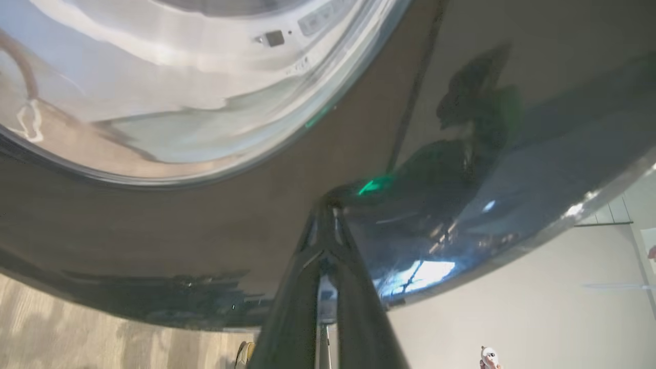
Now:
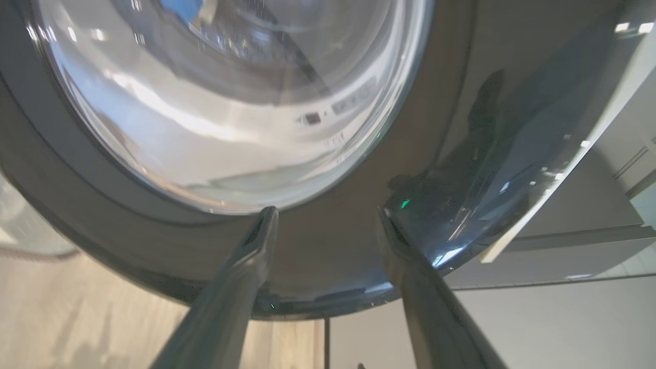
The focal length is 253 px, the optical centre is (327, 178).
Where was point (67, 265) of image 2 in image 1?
out of view
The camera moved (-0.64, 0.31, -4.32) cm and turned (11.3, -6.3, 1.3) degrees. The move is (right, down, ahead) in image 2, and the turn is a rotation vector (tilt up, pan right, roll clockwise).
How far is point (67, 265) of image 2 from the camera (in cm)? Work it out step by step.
In image 1: out of view, so can't triangulate
Depth: about 43.3 cm
